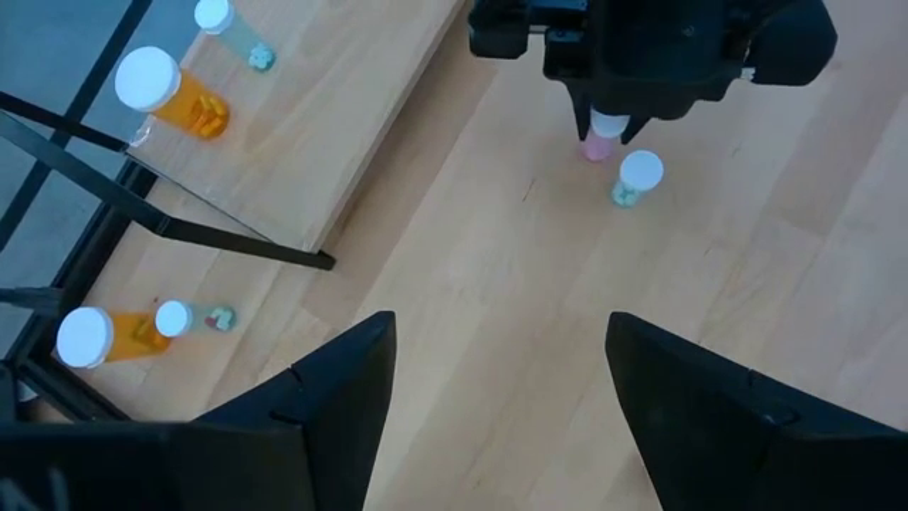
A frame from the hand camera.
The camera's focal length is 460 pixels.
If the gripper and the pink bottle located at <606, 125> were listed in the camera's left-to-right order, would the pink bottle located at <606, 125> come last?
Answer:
Yes
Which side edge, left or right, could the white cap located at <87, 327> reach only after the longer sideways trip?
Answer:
Right
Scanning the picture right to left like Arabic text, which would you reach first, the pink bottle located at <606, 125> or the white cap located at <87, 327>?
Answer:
The pink bottle
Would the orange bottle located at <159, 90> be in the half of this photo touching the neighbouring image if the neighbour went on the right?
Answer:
No
